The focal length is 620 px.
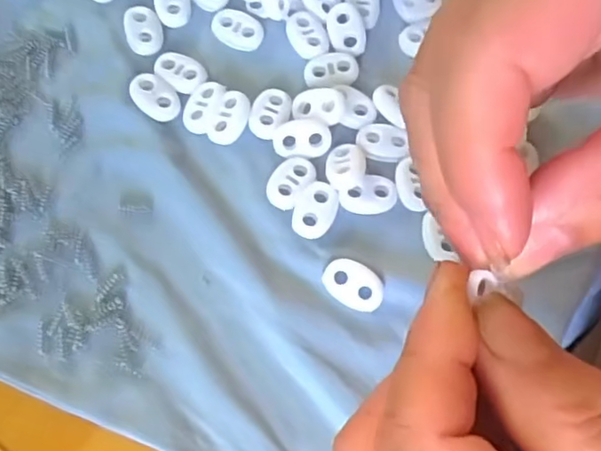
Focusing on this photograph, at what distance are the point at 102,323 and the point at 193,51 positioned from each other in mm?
117

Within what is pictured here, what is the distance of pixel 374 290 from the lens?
220mm

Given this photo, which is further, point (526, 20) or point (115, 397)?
point (115, 397)

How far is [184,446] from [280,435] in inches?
1.24

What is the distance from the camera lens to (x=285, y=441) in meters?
0.203

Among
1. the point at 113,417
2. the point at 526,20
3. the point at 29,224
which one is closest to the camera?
the point at 526,20

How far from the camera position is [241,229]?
22.9 cm

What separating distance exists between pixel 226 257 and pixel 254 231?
0.046 ft

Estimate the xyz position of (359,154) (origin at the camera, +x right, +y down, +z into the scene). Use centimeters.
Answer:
(2.3, -2.7, 23.7)

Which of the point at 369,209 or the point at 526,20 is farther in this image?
the point at 369,209

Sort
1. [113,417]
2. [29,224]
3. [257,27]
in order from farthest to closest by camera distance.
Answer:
[257,27], [29,224], [113,417]

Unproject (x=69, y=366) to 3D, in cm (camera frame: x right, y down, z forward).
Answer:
(-7.9, 4.8, 21.2)

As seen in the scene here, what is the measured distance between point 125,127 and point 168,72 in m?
0.029

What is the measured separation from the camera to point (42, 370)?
0.692 ft

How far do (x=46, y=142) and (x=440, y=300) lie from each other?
18.0 centimetres

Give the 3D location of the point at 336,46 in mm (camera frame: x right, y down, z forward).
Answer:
(15, -75, 258)

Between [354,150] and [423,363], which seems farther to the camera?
[354,150]

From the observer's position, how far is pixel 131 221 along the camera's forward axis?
23.3 centimetres

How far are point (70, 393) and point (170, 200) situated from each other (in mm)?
77

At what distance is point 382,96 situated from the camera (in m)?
0.246

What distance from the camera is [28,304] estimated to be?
22.0cm

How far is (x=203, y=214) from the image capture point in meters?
0.231

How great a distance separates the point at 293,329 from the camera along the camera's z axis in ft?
0.704
